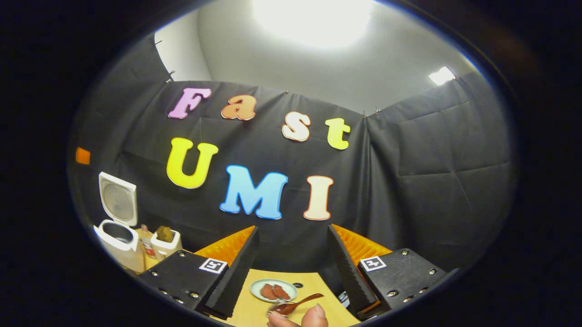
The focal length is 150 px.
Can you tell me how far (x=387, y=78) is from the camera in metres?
1.60

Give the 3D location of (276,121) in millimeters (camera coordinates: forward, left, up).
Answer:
(896, 106, 323)

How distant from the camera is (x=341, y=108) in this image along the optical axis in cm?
111.0

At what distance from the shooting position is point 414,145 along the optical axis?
1.922 feet

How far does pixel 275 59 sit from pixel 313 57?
614 mm

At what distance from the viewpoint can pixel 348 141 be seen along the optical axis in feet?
3.33

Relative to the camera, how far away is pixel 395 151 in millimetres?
723

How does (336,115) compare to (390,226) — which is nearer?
(390,226)

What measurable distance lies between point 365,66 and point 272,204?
2473mm

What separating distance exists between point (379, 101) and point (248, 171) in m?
2.82

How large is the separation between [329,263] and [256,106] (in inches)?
49.52

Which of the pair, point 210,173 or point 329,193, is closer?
point 210,173

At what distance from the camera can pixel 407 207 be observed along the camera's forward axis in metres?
0.54

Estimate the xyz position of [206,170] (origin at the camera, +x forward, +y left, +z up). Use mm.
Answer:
(695, 470, -27)

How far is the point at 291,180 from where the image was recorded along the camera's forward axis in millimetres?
828

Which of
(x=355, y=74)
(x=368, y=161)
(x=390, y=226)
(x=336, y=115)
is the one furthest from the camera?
(x=355, y=74)

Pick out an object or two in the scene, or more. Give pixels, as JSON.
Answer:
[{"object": "wooden spoon", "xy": [290, 307]}, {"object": "small plate", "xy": [257, 290]}, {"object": "table", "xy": [254, 313]}]

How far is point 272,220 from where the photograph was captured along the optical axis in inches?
29.12
